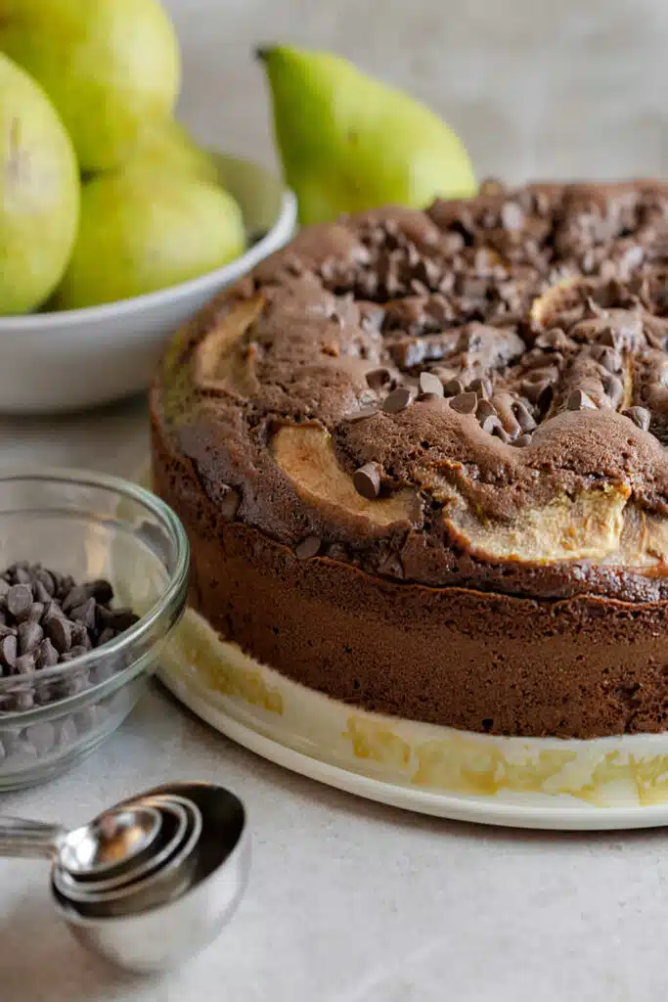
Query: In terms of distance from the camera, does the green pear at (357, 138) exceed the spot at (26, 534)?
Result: Yes.
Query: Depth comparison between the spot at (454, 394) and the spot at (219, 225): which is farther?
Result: The spot at (219, 225).
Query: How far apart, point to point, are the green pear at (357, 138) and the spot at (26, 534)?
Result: 0.204 metres.
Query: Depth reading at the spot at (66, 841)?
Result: 0.430 metres.
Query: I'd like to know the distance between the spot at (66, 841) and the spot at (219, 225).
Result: 0.242 metres.
